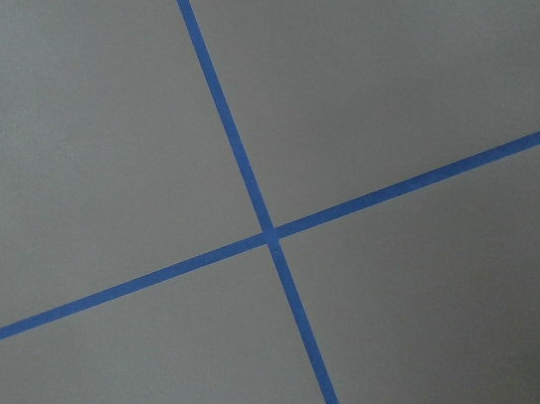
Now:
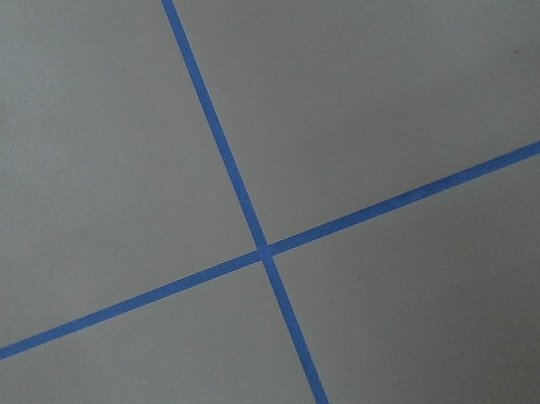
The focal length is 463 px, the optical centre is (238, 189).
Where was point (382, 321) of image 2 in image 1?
[390, 308]
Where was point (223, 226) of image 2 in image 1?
[227, 208]
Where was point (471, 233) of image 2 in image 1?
[485, 220]
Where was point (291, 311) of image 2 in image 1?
[297, 296]
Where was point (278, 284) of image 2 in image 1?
[284, 269]
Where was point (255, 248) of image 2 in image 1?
[260, 231]
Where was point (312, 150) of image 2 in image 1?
[322, 130]
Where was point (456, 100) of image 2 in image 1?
[474, 81]
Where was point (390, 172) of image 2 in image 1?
[403, 154]
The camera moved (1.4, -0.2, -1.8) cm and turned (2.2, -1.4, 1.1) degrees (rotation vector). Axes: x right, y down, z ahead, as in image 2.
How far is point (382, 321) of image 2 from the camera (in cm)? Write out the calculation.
In image 1: (390, 308)
Lens distortion: small
Corrected for the turn = (390, 308) rotated by (-2.2, 1.4, -1.1) degrees = (407, 325)
Disparity in x = 407 - 382 = 25 px
Pixels from centre = 407 - 238 = 169 px
Depth = (focal length * move right - pixels from centre * move ahead) / disparity = (463 * 1.4 - 169 * (-1.8)) / 25 = (648.2 - (-304.2)) / 25 = 952.4 / 25 = 38.1 cm
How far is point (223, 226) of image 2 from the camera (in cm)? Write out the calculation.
In image 1: (227, 208)
Lens distortion: small
Corrected for the turn = (227, 208) rotated by (-2.2, 1.4, -1.1) degrees = (239, 226)
Disparity in x = 239 - 223 = 16 px
Pixels from centre = 239 - 238 = 1 px
Depth = (focal length * move right - pixels from centre * move ahead) / disparity = (463 * 1.4 - 1 * (-1.8)) / 16 = (648.2 - (-1.8)) / 16 = 650 / 16 = 40.6 cm
